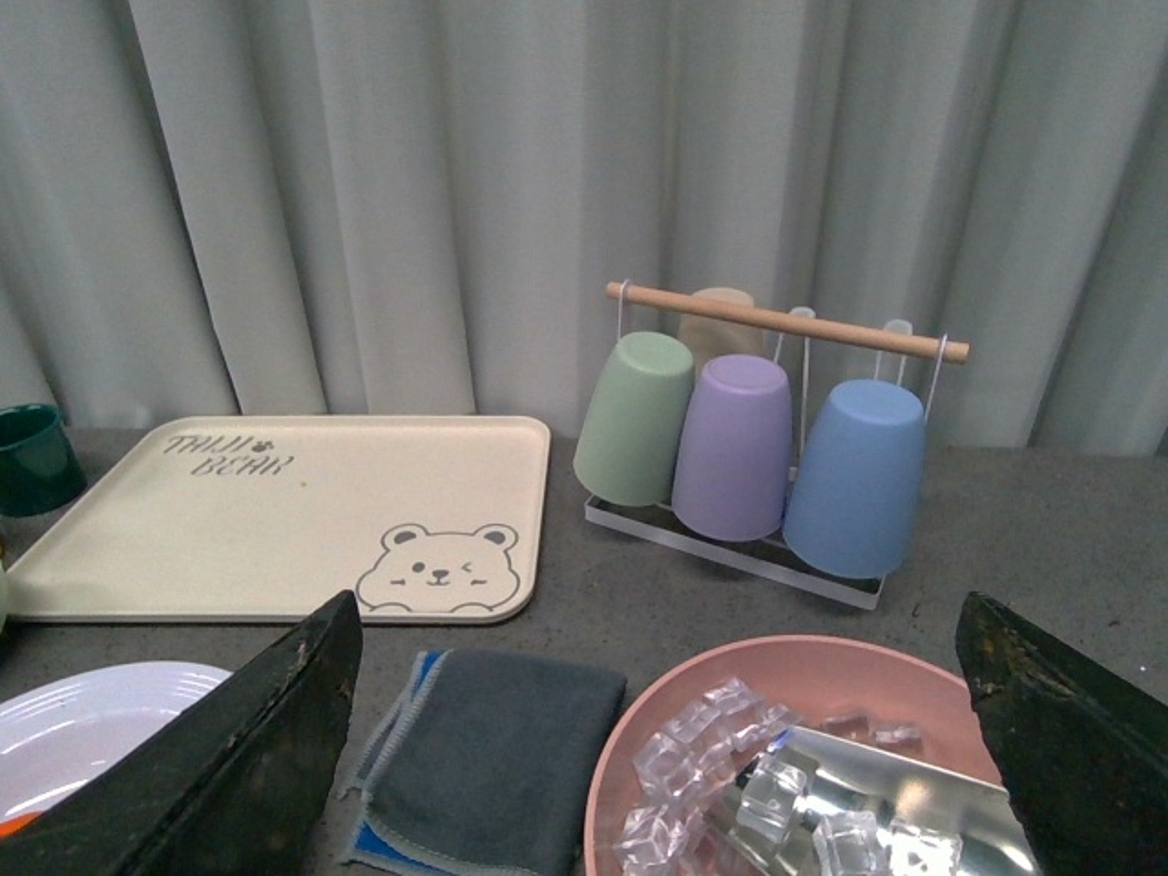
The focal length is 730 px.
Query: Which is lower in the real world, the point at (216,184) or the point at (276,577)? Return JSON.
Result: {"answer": "point at (276,577)"}
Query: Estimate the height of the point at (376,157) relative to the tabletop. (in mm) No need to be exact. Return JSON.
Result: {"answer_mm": 262}
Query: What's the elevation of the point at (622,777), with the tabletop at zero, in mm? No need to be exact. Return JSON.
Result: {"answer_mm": 81}
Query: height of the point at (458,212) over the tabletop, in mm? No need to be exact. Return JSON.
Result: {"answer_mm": 211}
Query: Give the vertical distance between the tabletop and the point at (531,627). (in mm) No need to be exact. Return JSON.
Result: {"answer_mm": 0}
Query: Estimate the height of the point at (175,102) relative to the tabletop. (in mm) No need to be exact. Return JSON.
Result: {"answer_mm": 303}
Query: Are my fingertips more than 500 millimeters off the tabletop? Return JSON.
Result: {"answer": false}
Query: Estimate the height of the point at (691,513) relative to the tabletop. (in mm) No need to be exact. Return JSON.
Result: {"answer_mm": 68}
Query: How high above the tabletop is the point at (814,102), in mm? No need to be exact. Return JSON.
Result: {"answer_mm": 297}
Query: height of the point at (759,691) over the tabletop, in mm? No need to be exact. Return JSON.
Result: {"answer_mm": 80}
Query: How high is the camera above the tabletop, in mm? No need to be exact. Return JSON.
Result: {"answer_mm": 355}
